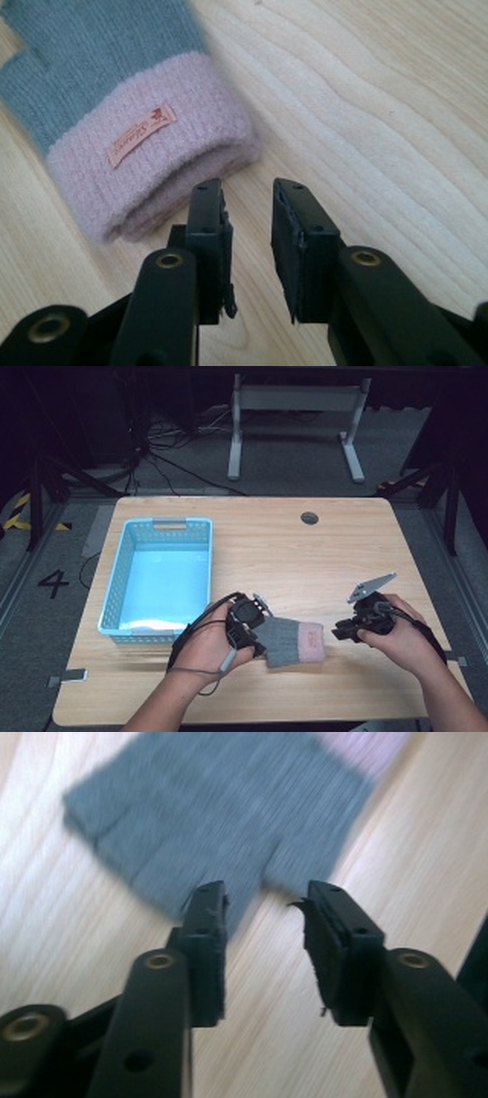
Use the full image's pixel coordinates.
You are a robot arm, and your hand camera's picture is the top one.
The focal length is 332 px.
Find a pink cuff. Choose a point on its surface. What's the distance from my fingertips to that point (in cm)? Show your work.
Where the fingertips would meet: at (244, 208), depth ≈ 11.2 cm
Pink cuff: at (156, 176), depth ≈ 12.3 cm
Forward = object depth - fingertip depth = 12.3 - 11.2 = 1.1 cm
Right of the fingertips ≈ -3.2 cm
Down from the fingertips ≈ -1.1 cm
Distance = sqrt(forward^2 + right^2 + down^2) = sqrt(1.1^2 + (-3.2)^2 + (-1.1)^2) = 3.6 cm
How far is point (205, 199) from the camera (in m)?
0.092
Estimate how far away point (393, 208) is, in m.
0.146
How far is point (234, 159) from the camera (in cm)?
14.1
